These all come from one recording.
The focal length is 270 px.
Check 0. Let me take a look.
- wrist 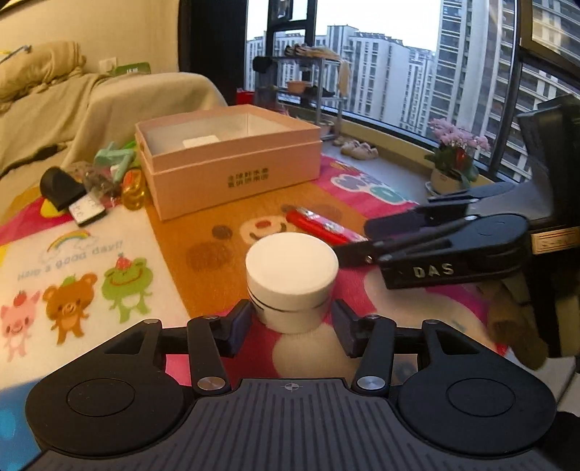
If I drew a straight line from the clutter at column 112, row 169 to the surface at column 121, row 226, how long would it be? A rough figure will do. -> 13 cm
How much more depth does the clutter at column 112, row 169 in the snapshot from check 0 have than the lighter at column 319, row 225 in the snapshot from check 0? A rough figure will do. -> 7 cm
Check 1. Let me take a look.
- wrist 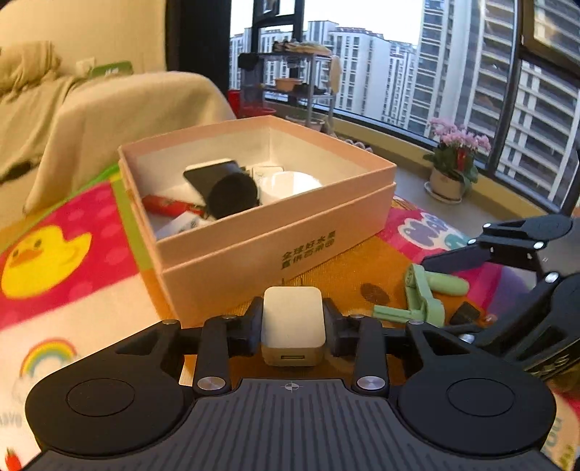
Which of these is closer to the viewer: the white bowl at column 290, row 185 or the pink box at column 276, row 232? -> the pink box
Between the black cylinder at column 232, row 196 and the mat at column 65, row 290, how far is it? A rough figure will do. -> 17 cm
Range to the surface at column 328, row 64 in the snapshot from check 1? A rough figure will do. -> 192 cm
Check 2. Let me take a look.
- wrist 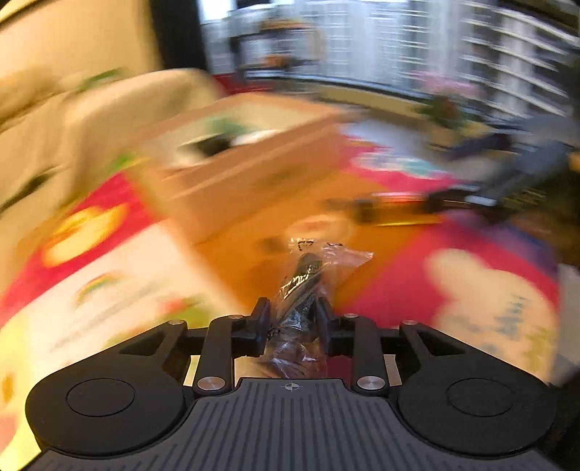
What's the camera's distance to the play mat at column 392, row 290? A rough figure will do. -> 18 cm
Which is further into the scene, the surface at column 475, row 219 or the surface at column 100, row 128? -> the surface at column 100, row 128
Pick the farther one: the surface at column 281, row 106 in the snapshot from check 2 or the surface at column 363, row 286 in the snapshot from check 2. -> the surface at column 281, row 106 in the snapshot from check 2
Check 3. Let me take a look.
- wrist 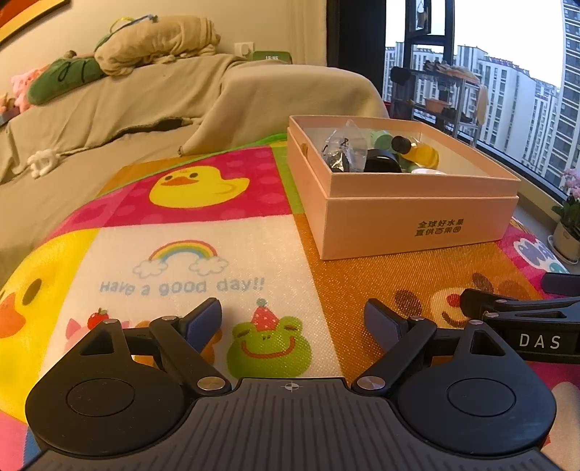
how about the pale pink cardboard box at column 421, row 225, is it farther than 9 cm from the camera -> yep
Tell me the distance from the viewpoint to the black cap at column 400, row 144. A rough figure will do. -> 29 cm
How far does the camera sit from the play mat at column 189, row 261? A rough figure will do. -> 20 cm
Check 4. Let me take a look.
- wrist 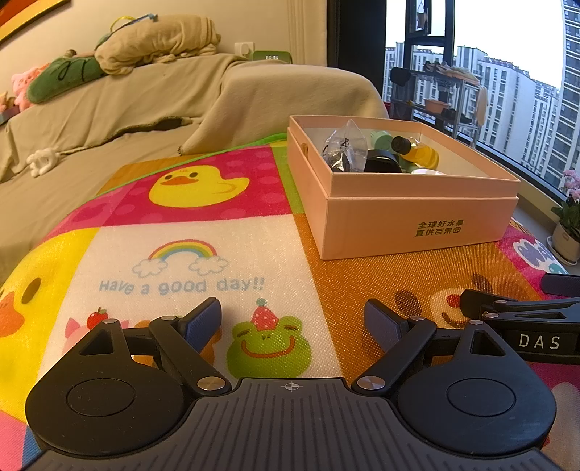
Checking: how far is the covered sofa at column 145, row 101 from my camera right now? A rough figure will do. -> 81 cm
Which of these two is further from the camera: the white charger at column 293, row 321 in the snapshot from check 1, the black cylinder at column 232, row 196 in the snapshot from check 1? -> the black cylinder
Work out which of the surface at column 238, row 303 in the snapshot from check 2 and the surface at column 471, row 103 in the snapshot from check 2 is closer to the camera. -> the surface at column 238, row 303 in the snapshot from check 2
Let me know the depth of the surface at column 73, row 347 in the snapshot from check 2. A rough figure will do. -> 15 cm
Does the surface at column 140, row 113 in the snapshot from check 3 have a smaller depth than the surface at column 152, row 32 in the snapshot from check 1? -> nope
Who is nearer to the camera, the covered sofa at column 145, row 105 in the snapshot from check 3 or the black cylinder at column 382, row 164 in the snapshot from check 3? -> the black cylinder
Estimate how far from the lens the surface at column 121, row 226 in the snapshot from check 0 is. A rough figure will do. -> 24 cm
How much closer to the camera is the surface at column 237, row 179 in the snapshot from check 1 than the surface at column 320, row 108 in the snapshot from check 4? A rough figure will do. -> 20 cm
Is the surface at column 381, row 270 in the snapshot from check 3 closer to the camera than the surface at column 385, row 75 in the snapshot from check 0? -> yep
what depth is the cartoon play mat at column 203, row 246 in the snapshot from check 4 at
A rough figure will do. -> 21 cm
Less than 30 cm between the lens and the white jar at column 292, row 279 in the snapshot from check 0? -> yep
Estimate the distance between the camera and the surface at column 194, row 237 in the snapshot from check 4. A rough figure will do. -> 22 cm
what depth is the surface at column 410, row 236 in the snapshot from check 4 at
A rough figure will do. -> 20 cm
